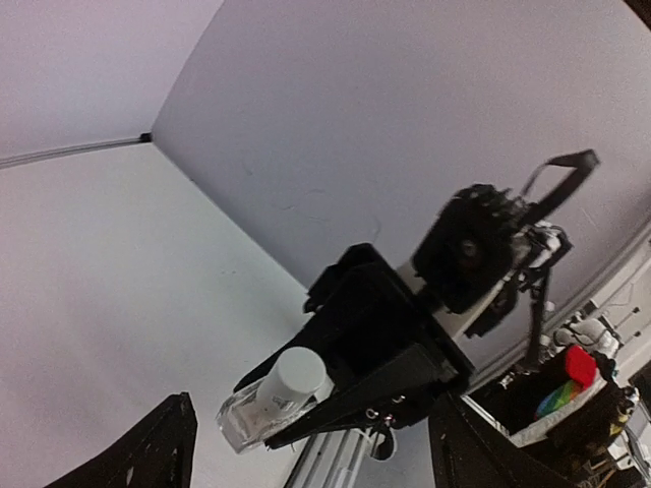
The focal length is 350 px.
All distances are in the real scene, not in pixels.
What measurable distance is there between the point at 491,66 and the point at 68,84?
821 millimetres

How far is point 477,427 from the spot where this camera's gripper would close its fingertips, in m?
0.046

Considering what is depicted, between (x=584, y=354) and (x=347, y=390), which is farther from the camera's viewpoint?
(x=584, y=354)

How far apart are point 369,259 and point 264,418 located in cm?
10.9

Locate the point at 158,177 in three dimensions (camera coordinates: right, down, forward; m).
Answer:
(-0.364, -0.138, 0.731)

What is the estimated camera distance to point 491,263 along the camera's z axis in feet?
0.390

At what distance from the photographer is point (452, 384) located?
160mm

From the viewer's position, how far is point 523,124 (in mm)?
569

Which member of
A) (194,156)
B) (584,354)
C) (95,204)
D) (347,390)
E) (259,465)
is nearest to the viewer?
(347,390)

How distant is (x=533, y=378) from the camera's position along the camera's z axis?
1279 millimetres

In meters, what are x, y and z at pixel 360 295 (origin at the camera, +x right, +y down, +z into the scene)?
(0.021, 0.028, 0.166)

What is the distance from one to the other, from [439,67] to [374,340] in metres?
0.606

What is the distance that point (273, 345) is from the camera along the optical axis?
23.39 inches

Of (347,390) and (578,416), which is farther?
(578,416)

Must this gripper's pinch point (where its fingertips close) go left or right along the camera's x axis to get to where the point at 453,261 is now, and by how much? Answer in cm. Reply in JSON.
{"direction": "right", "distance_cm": 5.5}

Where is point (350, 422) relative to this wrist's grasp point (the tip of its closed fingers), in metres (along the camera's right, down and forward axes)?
(0.017, 0.042, 0.065)

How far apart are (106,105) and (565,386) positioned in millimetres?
1783

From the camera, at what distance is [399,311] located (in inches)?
6.56

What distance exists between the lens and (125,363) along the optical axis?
15.45 inches

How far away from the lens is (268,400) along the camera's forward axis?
0.366ft

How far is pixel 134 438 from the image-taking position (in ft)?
0.212

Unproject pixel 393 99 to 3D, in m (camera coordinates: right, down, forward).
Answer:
(0.152, -0.276, 0.642)

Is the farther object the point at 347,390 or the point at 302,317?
the point at 302,317

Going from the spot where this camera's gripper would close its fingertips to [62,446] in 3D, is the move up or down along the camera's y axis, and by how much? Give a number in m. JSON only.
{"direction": "down", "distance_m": 0.178}

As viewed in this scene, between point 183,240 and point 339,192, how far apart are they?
13.23 inches

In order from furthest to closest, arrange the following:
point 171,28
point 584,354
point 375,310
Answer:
point 584,354, point 171,28, point 375,310

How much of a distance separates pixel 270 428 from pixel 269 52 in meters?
0.762
